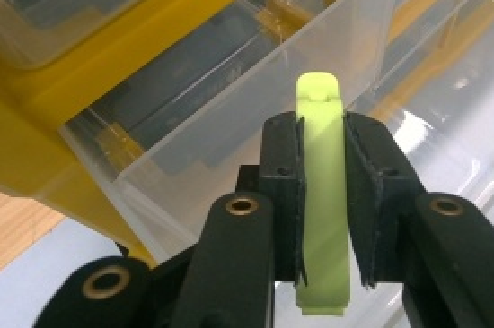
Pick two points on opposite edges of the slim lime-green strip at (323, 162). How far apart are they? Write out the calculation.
Real size ≈ 5.7 cm
Opposite edges: (323, 74), (323, 314)
Apparent size = 314 - 74 = 240 px
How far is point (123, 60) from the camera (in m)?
0.099
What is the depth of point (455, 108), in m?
0.318
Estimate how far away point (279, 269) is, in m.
0.080
